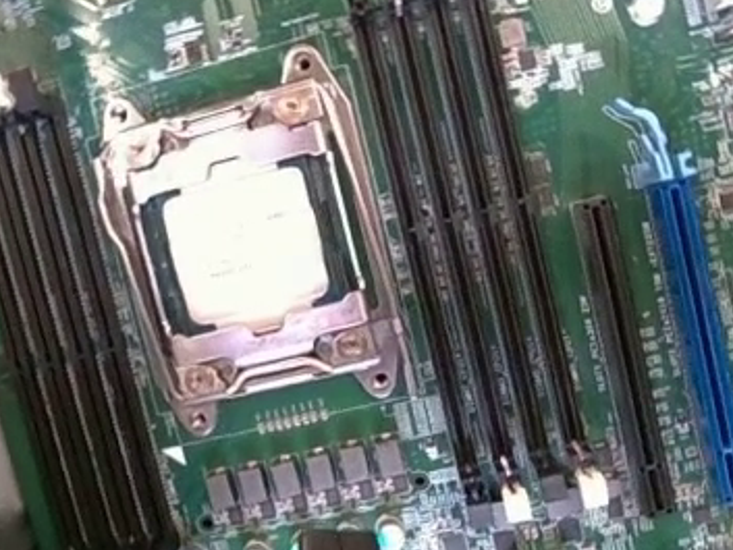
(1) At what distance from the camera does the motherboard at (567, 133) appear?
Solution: 236 millimetres
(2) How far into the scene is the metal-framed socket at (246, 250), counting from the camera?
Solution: 233 millimetres
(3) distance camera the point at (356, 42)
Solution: 235 millimetres
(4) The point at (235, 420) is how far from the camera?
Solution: 242 millimetres
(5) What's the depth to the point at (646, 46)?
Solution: 234 millimetres
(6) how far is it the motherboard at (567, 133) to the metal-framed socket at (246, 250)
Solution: 95 millimetres
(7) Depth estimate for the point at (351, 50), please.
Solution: 236 millimetres
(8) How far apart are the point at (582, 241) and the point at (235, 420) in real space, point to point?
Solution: 112 millimetres
